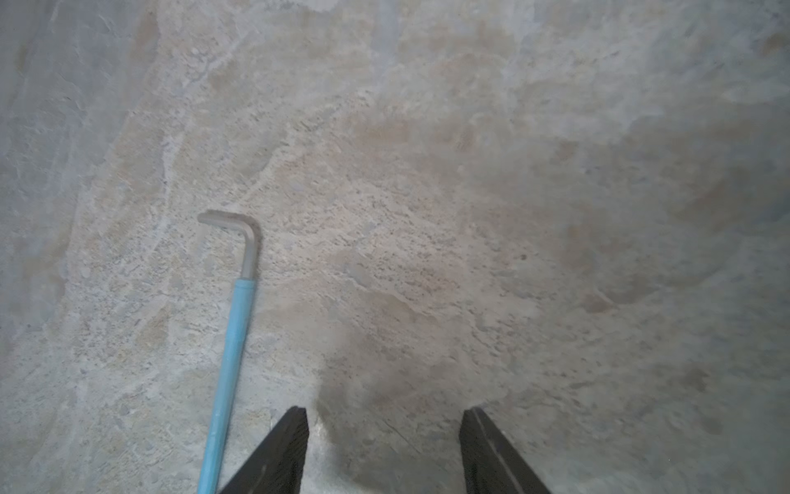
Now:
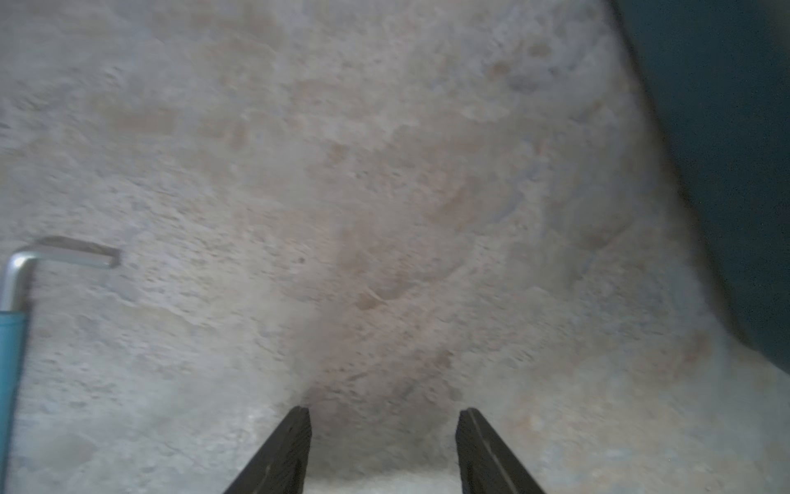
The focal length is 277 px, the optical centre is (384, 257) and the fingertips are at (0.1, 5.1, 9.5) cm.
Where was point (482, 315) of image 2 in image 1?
[751, 332]
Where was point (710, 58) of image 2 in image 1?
out of view
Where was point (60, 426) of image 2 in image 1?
[303, 388]
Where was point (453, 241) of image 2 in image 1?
[709, 241]
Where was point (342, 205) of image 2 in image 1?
[570, 202]
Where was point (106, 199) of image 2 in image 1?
[352, 199]
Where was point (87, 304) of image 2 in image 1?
[331, 287]
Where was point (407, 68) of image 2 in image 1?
[649, 56]
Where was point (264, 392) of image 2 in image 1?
[479, 386]
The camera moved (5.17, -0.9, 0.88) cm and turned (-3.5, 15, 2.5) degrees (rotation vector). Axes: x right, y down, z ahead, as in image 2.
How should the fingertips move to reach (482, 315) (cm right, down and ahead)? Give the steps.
Match in image 1: (751, 332)
Lens distortion: small
Corrected for the turn = (751, 332) rotated by (3.5, -15, -2.5) degrees = (599, 288)
Parallax in x = 599 - 482 = 117 px
Pixels from centre = 599 - 384 = 215 px
Depth = (focal length * move right - pixels from centre * move ahead) / parallax = (277 * 5.17 - 215 * 0.88) / 117 = (1432.09 - 189.2) / 117 = 1242.89 / 117 = 10.6 cm
Right of the camera = (x - centre x) * depth / focal length = (482 - 384) * 10.6 / 277 = 3.8 cm
Down from the camera = (y - centre y) * depth / focal length = (315 - 257) * 10.6 / 277 = 2.2 cm
From the fingertips = (right, down, depth) - fingertips = (3.8, 2.2, 10.6) - (0.1, 5.1, 9.5) = (3.7, -2.9, 1.1) cm
Between the fingers? no
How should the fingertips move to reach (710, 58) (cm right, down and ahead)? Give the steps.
Match in image 1: out of view, so can't triangulate
Depth: about 8.2 cm
Right of the camera: about 9.6 cm
Down from the camera: about -5.5 cm
From the fingertips = (right, down, depth) - fingertips = (9.6, -5.5, 8.2) - (0.1, 5.1, 9.5) = (9.5, -10.6, -1.3) cm
Between the fingers? no
